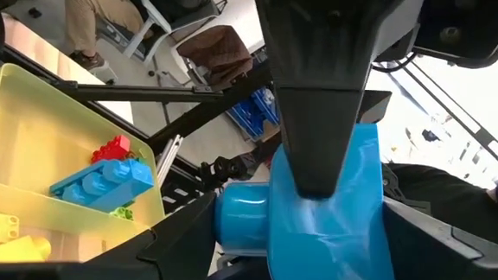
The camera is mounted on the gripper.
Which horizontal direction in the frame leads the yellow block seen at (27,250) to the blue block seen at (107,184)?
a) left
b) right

b) right

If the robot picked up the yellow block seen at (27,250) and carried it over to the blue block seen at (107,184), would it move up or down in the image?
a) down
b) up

b) up

